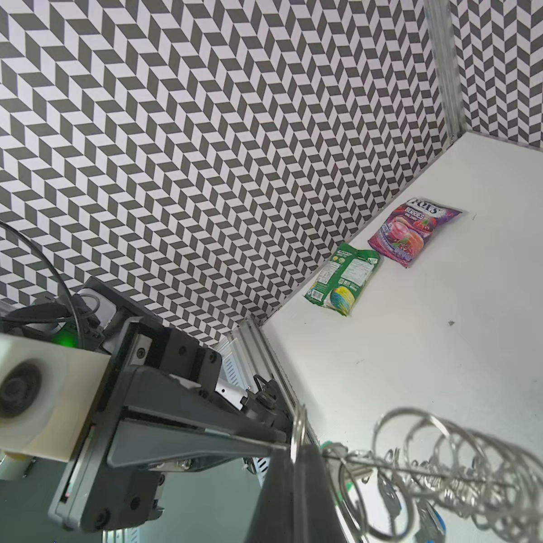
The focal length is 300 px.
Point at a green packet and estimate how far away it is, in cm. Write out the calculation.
Location: (342, 278)
Edge pixels: (325, 306), (358, 249)
Apparent size = √((358 - 325)² + (306 - 249)²) = 66 px
True size ≈ 15.1 cm
Distance from the camera = focal length · true size / apparent size = 300 · 15.1 / 66 = 68.6 cm
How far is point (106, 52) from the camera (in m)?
0.429
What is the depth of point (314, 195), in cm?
69.7
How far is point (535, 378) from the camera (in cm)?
43.9
